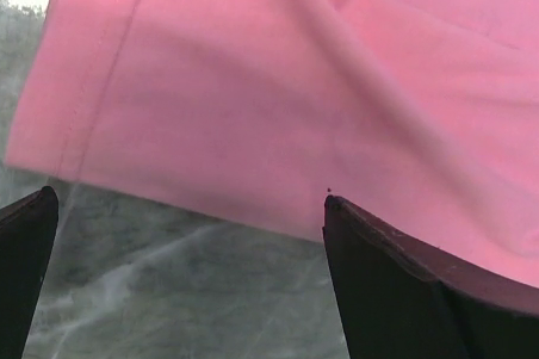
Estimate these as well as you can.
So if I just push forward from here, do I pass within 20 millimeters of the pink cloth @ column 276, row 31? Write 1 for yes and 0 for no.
0
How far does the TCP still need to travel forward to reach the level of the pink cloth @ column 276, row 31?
Around 55 millimeters
